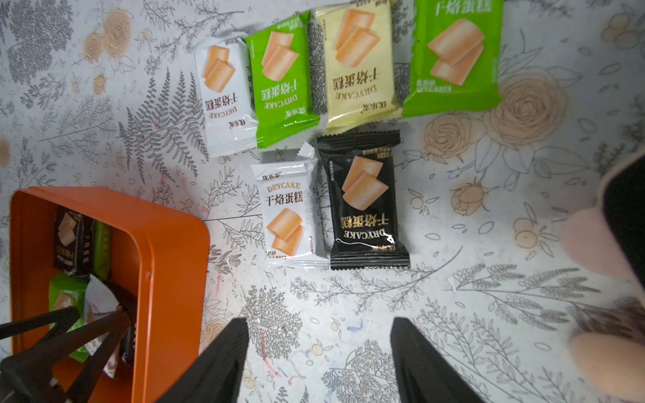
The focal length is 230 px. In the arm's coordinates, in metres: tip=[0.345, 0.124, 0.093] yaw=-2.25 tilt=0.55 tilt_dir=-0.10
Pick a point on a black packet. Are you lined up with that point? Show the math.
Black packet: at (368, 247)
Going straight down, the gripper lands at: (353, 272)
Offset right in the picture ≈ 0.012 m
Offset up in the picture ≈ 0.022 m
Picture right, in the arm's axes = (cos(yaw), sin(yaw)) = (cos(-2.25), sin(-2.25)) = (-0.628, -0.778)
Picture up, in the arm's axes = (-sin(yaw), cos(yaw)) = (0.778, -0.628)
Move = offset right × picture right + offset up × picture up = 0.012 × (-0.628, -0.778) + 0.022 × (0.778, -0.628) = (0.010, -0.023) m
New position = tip + move = (0.345, 0.124) + (0.010, -0.023) = (0.355, 0.101) m
Distance to move = √(0.010² + (-0.023)²) = 0.025 m
Lined up (within 0.02 m)? 0.025 ≥ 0.02, so no
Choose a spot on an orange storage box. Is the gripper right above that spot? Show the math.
Orange storage box: at (160, 238)
Going straight down, the gripper lands at: (353, 272)
Offset right in the picture ≈ -0.139 m
Offset up in the picture ≈ 0.023 m
Picture right, in the arm's axes = (cos(yaw), sin(yaw)) = (cos(-2.25), sin(-2.25)) = (-0.628, -0.778)
Picture up, in the arm's axes = (-sin(yaw), cos(yaw)) = (0.778, -0.628)
Move = offset right × picture right + offset up × picture up = -0.139 × (-0.628, -0.778) + 0.023 × (0.778, -0.628) = (0.105, 0.094) m
New position = tip + move = (0.345, 0.124) + (0.105, 0.094) = (0.450, 0.218) m
Distance to move = √(0.105² + 0.094²) = 0.141 m
Lined up (within 0.02 m)? 0.141 ≥ 0.02, so no
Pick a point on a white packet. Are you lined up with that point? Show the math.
White packet: at (225, 76)
Going straight down, the gripper lands at: (353, 272)
Offset right in the picture ≈ -0.098 m
Offset up in the picture ≈ 0.141 m
Picture right, in the arm's axes = (cos(yaw), sin(yaw)) = (cos(-2.25), sin(-2.25)) = (-0.628, -0.778)
Picture up, in the arm's axes = (-sin(yaw), cos(yaw)) = (0.778, -0.628)
Move = offset right × picture right + offset up × picture up = -0.098 × (-0.628, -0.778) + 0.141 × (0.778, -0.628) = (0.171, -0.012) m
New position = tip + move = (0.345, 0.124) + (0.171, -0.012) = (0.516, 0.112) m
Distance to move = √(0.171² + (-0.012)²) = 0.171 m
Lined up (within 0.02 m)? 0.171 ≥ 0.02, so no
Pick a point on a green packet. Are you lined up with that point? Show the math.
Green packet: at (278, 46)
Going straight down, the gripper lands at: (353, 272)
Offset right in the picture ≈ -0.051 m
Offset up in the picture ≈ 0.153 m
Picture right, in the arm's axes = (cos(yaw), sin(yaw)) = (cos(-2.25), sin(-2.25)) = (-0.628, -0.778)
Picture up, in the arm's axes = (-sin(yaw), cos(yaw)) = (0.778, -0.628)
Move = offset right × picture right + offset up × picture up = -0.051 × (-0.628, -0.778) + 0.153 × (0.778, -0.628) = (0.151, -0.056) m
New position = tip + move = (0.345, 0.124) + (0.151, -0.056) = (0.496, 0.068) m
Distance to move = √(0.151² + (-0.056)²) = 0.161 m
Lined up (within 0.02 m)? 0.161 ≥ 0.02, so no
